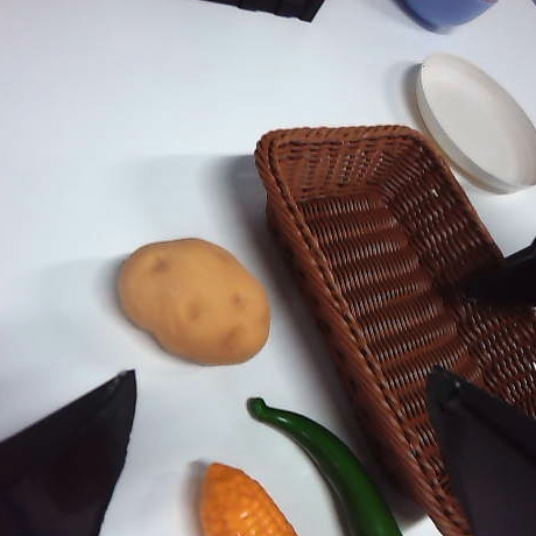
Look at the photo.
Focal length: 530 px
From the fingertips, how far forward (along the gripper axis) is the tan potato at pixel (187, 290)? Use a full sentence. For the fingertips to be even with the tan potato at pixel (187, 290), the arm must advance 6.2 inches.
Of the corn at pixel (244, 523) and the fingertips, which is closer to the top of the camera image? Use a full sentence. The fingertips are nearer the top of the camera image than the corn at pixel (244, 523).
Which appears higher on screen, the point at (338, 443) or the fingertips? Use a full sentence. The fingertips are higher in the picture.
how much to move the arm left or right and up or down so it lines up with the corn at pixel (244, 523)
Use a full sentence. Lining up the fingers on the corn at pixel (244, 523) means moving them 0.8 inches to the left and 5.3 inches down.
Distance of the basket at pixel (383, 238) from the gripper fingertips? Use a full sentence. The Euclidean distance from the gripper fingertips to the basket at pixel (383, 238) is 13.3 inches.
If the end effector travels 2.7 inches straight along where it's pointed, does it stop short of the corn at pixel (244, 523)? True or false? true
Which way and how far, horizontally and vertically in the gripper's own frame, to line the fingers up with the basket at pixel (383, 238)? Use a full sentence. To center the basket at pixel (383, 238) on the tool axis, the gripper moves 3.4 inches to the right and 2.1 inches down.
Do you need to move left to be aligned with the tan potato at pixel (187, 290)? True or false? true
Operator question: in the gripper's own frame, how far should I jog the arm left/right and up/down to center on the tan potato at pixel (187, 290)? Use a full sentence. The in-plane displacement from the gripper axis to the tan potato at pixel (187, 290) amounts to 2.1 inches to the left and 1.4 inches down.
